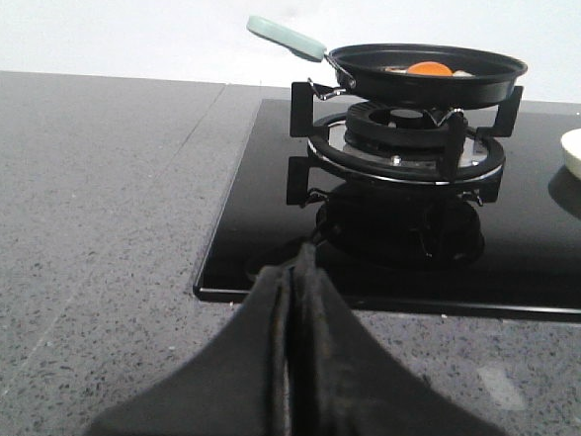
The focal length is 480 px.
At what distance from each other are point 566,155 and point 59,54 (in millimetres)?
656

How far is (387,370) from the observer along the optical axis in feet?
0.248

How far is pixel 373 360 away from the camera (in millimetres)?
79

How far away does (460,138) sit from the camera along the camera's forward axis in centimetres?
36.2

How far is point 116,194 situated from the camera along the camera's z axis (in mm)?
359

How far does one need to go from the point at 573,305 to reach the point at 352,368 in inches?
9.05

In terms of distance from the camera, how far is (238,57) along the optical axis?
2.257 ft

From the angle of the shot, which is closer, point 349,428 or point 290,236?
point 349,428

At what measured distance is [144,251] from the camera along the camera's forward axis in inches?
11.43

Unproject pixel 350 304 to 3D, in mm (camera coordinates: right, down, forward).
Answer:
(31, 44, 251)

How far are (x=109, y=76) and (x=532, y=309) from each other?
0.650 metres

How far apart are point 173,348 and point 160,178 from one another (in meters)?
0.197

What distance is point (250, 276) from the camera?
26.6cm

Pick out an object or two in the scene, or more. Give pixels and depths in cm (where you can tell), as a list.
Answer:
- fried egg (431, 69)
- pale green handle (285, 35): 34.9 cm

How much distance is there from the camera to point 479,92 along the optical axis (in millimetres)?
353

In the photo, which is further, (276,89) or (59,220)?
(276,89)

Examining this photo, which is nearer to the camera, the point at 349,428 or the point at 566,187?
the point at 349,428

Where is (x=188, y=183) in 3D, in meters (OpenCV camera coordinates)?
(-0.081, -0.027, 0.382)
